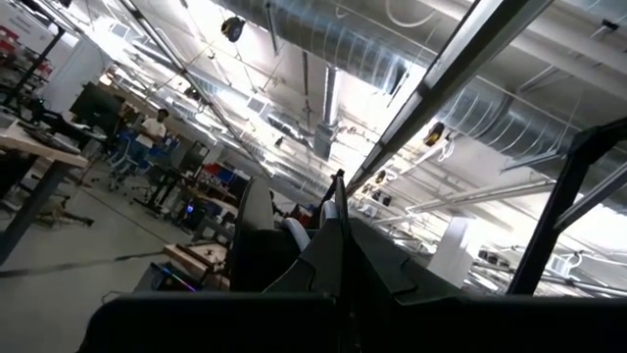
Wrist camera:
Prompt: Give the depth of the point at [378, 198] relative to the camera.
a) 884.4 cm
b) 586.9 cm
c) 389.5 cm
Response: b

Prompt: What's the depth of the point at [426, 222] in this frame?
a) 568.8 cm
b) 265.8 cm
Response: a

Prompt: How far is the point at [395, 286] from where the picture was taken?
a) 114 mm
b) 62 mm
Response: b

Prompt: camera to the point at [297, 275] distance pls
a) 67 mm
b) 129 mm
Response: a

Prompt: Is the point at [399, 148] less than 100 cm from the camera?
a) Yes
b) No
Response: b

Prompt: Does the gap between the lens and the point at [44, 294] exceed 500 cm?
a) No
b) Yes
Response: a

